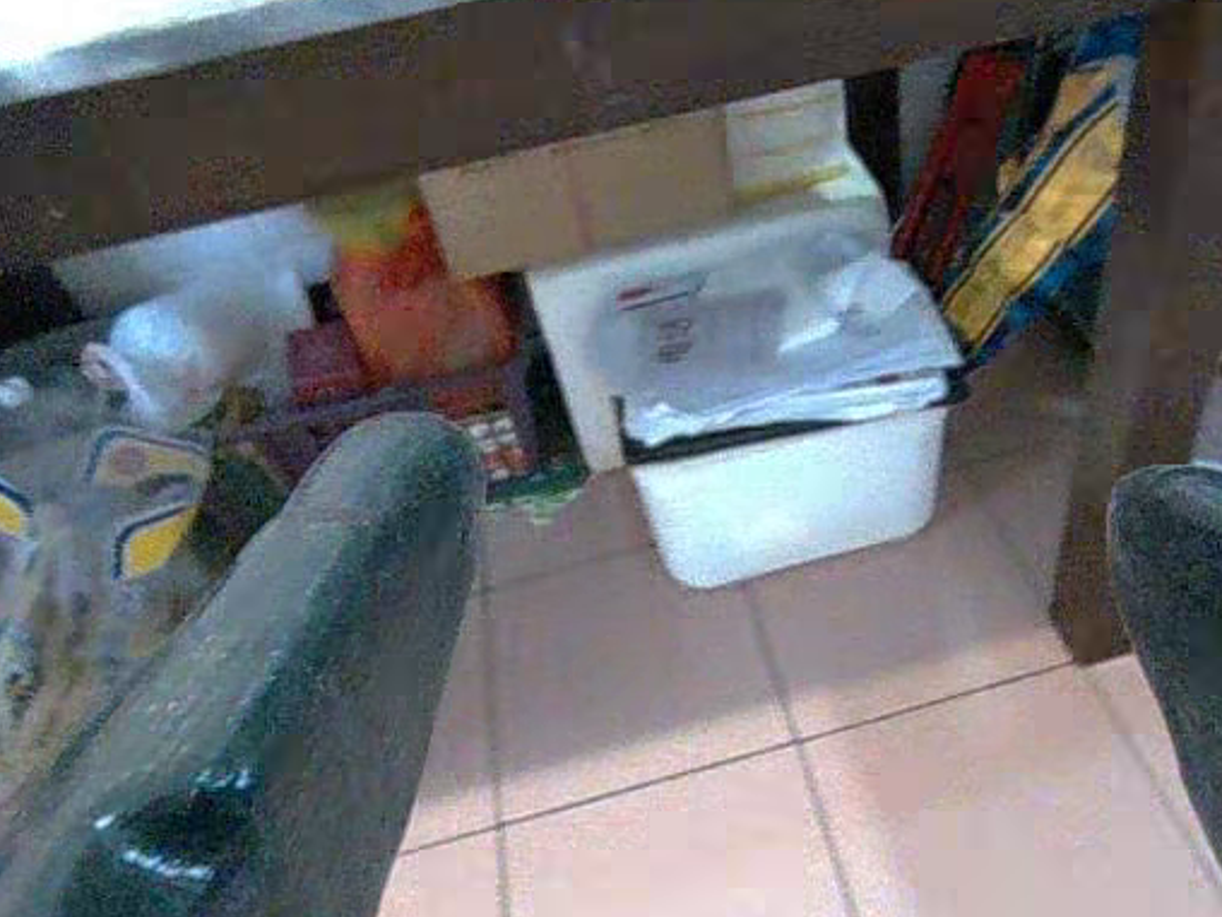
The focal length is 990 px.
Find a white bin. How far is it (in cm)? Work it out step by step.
Pixel: (739, 511)
Endpoints: (654, 528), (937, 475)
Apparent size = √((937 - 654)² + (528 - 475)²) = 288 px
Real size ≈ 28.3 cm
Distance from the camera = focal length · real size / apparent size = 990 · 28.3 / 288 = 97.3 cm
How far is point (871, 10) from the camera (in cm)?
45.0
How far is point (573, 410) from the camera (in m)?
1.108
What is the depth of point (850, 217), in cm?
101.8
